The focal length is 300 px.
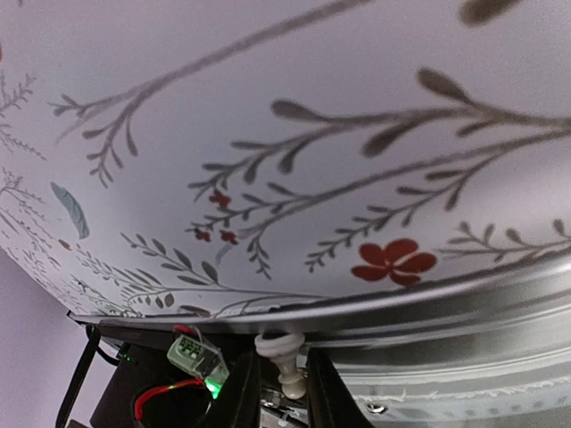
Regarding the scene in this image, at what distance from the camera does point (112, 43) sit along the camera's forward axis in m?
0.037

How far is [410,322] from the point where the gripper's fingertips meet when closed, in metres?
0.049

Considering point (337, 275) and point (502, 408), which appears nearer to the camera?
point (337, 275)

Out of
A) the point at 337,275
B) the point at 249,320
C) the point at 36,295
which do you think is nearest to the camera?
the point at 337,275

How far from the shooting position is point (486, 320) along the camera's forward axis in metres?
0.055

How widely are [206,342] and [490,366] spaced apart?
101 mm

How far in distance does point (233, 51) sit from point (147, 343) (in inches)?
6.08

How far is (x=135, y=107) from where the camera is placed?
4.4 cm

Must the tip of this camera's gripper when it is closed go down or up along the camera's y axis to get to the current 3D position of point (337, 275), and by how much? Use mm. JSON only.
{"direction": "up", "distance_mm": 39}

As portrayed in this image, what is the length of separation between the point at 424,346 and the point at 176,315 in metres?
0.090

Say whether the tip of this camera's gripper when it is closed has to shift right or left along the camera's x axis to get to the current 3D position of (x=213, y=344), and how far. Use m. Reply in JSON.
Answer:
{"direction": "left", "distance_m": 0.027}

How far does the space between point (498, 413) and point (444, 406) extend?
0.038 metres

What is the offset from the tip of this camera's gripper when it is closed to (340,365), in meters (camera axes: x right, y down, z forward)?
(0.020, 0.003, 0.003)

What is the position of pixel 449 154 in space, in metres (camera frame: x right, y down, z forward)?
(0.021, -0.007, 0.034)

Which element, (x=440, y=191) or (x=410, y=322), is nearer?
(x=440, y=191)

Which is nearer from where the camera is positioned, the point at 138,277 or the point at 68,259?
the point at 138,277

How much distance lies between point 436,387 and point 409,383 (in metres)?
0.010

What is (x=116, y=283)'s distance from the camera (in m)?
0.111

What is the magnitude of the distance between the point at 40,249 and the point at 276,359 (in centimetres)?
14.1

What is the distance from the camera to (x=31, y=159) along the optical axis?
0.068 metres

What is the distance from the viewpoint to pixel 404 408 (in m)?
0.114

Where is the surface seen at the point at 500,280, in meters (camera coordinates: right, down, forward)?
(0.041, 0.013, 0.046)

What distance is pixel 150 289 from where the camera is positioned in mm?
100

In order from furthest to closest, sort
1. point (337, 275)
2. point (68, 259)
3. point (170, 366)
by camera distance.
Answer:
1. point (170, 366)
2. point (68, 259)
3. point (337, 275)

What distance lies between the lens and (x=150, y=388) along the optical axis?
0.134 meters

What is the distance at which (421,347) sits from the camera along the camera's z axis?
0.235ft

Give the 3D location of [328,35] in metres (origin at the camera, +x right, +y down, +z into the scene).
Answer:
(0.005, -0.019, 0.029)
